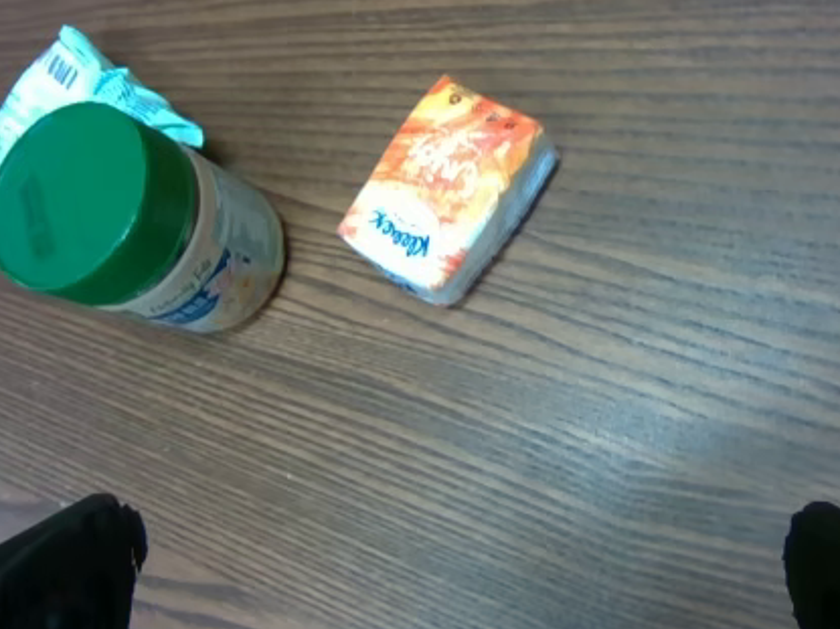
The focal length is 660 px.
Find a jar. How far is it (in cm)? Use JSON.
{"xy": [132, 233], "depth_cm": 20.4}
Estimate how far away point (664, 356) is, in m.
0.231
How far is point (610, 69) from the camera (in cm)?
26.2
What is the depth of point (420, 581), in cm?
23.6
